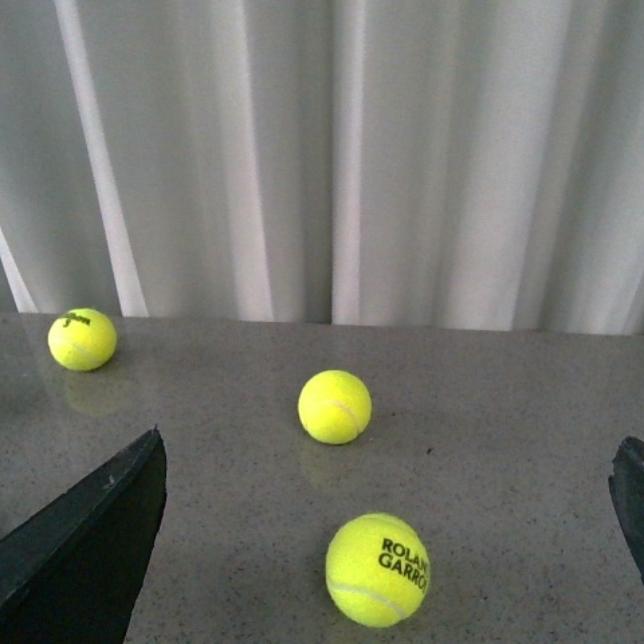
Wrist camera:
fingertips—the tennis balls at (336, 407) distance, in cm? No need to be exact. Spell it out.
thirty-seven centimetres
